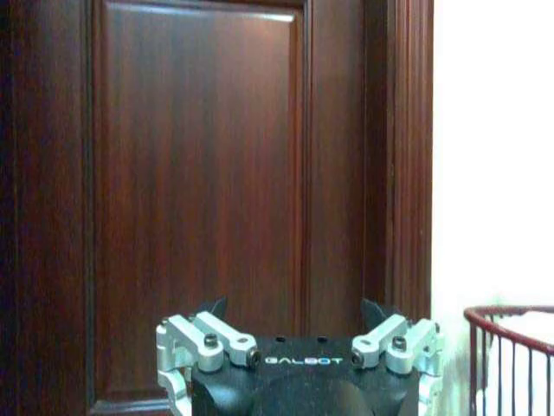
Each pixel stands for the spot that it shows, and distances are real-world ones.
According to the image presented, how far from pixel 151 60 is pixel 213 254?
12.14 inches

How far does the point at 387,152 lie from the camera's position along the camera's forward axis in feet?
1.637

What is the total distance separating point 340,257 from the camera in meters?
0.590

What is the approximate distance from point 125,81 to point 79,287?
307 mm

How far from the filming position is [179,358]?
150mm

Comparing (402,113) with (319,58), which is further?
(319,58)

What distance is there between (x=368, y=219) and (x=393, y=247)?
0.082 meters

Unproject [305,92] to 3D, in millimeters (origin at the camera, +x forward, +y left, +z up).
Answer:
(580, -48, 183)

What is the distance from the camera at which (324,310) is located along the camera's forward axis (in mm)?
588

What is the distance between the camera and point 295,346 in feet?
0.433

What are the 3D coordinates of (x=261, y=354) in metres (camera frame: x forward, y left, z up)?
(0.128, 0.009, -0.049)

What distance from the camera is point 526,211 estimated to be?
20.70 inches

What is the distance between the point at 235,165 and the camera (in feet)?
1.854

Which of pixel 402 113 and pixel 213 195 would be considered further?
pixel 213 195

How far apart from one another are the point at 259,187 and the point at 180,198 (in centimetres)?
15.7

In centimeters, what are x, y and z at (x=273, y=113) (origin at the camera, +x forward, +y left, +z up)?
(57.3, 1.8, 15.0)

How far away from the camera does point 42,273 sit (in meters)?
0.520

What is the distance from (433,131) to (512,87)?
7.50 inches

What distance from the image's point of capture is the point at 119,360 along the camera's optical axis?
54.4cm

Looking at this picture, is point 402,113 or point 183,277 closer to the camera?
point 402,113

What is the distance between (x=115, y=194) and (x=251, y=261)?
280 mm
